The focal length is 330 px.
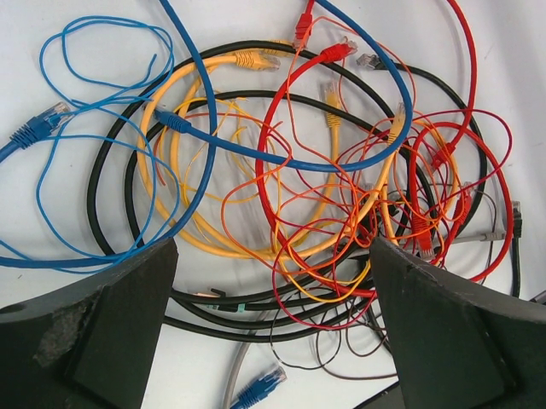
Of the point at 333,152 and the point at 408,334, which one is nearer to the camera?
the point at 408,334

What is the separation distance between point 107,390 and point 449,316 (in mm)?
92

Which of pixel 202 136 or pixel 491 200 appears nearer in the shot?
pixel 202 136

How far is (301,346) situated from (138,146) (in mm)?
219

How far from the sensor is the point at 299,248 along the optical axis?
305 mm

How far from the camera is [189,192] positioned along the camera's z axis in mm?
275

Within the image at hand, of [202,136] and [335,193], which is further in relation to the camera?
[335,193]

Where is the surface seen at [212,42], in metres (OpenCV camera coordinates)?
(-0.055, -0.145, 0.291)

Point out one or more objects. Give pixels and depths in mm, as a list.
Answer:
- blue plug (256, 390): 276 mm

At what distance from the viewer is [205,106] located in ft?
0.930

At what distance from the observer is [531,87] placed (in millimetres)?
427

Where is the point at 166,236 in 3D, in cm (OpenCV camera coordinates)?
(-8.2, 2.2, 24.9)

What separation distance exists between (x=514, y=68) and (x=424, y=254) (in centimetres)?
30.0

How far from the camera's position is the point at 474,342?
72mm

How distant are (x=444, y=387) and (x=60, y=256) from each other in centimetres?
25.6

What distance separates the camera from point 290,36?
316 mm

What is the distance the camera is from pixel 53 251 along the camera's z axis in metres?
0.241

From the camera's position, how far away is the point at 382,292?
0.133 meters
